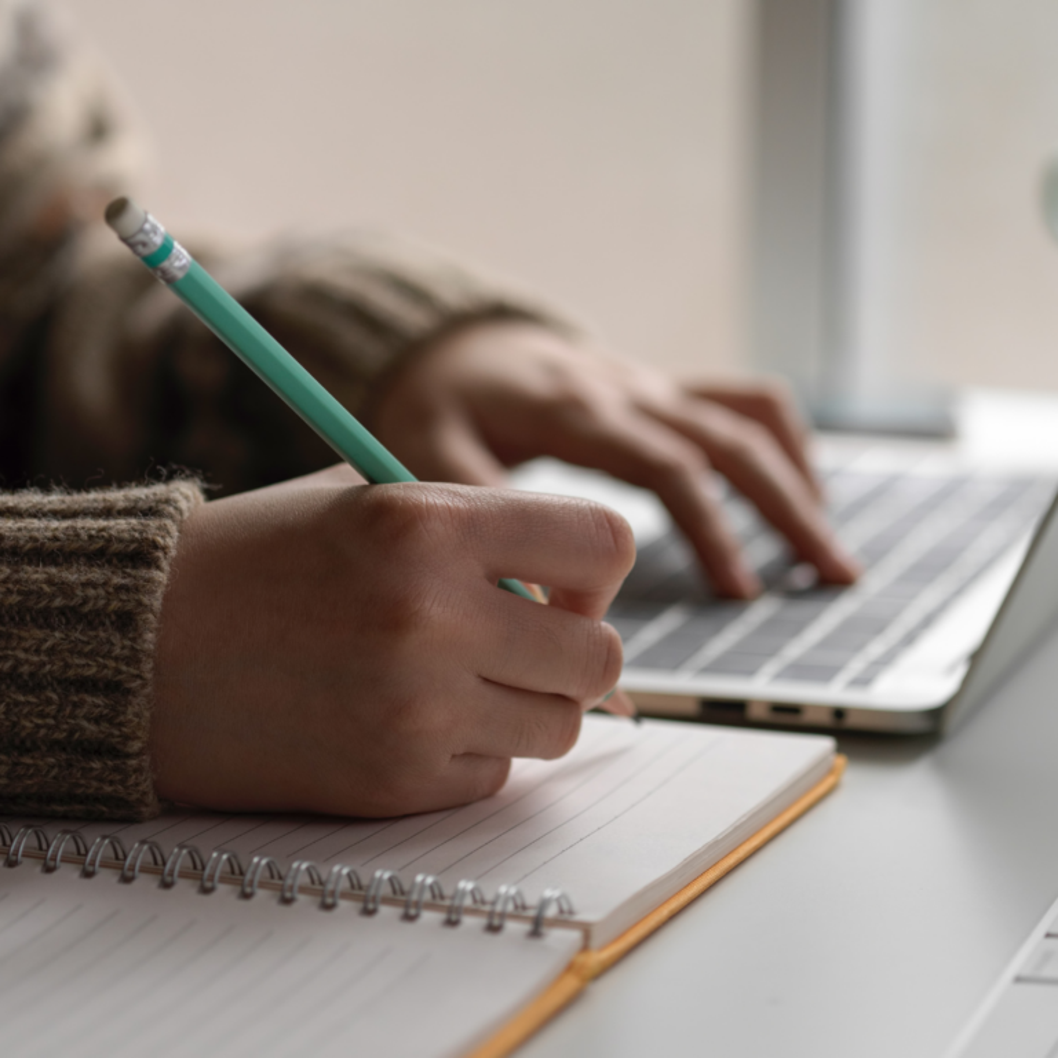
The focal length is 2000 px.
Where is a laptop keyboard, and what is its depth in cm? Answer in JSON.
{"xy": [823, 617], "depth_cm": 54.9}
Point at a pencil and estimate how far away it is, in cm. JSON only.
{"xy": [272, 358], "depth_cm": 39.8}
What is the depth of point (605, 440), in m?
0.603
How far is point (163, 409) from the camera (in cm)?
68.7
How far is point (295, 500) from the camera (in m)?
0.421
